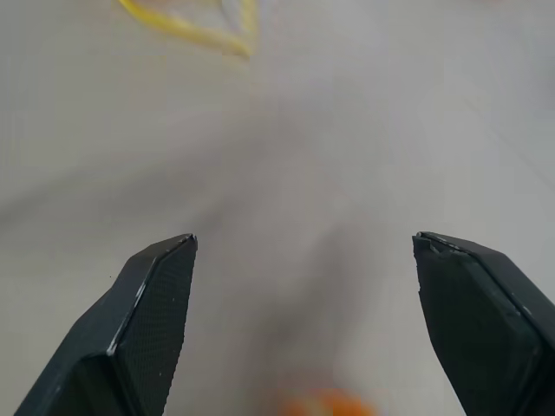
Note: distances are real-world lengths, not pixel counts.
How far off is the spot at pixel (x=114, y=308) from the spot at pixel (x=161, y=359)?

1.7 cm

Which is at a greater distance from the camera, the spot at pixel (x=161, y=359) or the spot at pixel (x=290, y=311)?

The spot at pixel (x=290, y=311)

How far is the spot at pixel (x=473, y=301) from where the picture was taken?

6.8 cm

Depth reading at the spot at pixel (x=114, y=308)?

6.2 cm

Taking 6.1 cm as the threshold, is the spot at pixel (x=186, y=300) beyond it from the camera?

Yes

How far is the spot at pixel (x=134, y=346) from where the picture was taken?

6.1 cm

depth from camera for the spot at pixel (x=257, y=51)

19.4 cm

